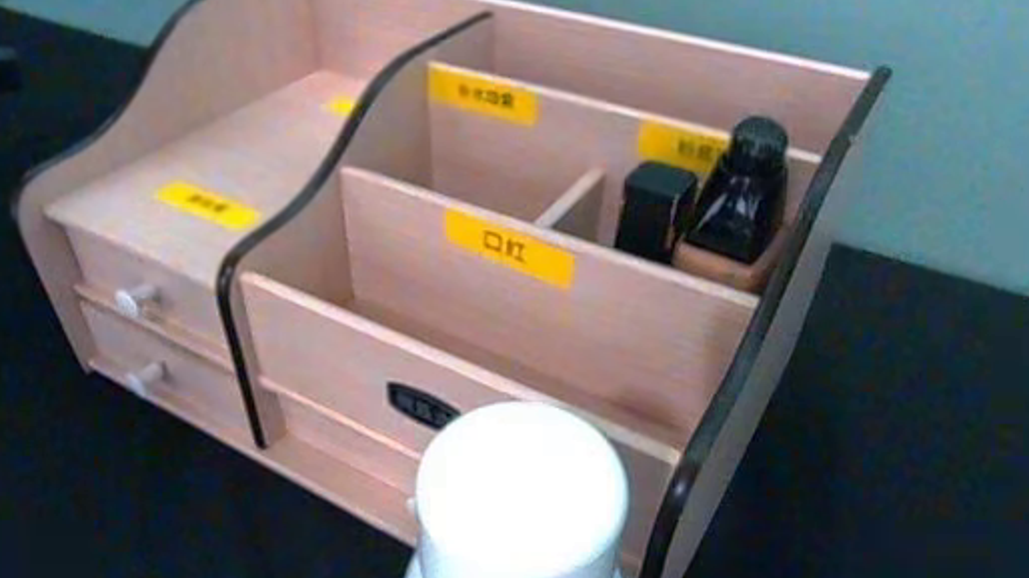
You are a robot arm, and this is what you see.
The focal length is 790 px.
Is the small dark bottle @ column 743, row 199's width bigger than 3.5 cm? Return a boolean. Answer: false
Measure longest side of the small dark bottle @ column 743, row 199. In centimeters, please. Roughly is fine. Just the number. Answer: 4
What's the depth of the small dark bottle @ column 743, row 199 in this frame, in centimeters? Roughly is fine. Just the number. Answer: 24
